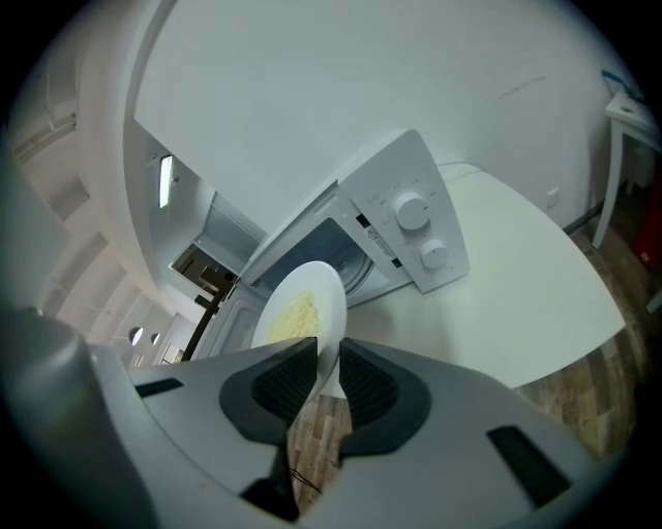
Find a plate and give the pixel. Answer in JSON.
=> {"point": [301, 315]}
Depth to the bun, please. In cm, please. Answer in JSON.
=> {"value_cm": null}
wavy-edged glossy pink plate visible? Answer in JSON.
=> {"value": false}
